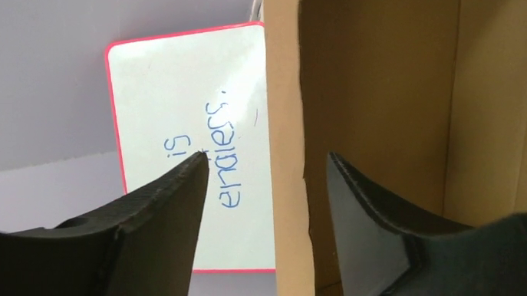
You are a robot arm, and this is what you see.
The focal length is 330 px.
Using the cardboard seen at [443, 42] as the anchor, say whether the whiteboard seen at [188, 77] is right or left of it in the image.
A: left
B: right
A

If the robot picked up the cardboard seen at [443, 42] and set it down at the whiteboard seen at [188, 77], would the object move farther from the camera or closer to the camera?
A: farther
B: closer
A

